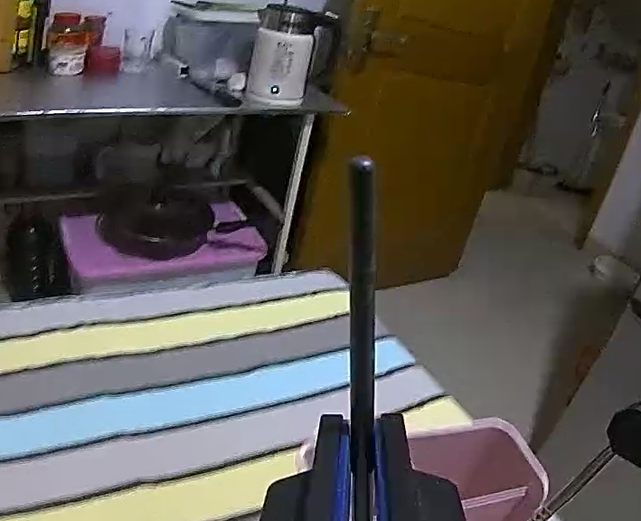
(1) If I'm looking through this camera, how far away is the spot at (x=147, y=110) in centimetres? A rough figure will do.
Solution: 113 centimeters
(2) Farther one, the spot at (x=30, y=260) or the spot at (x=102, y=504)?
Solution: The spot at (x=30, y=260)
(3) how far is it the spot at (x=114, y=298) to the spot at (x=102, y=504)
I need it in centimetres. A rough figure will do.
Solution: 27 centimeters
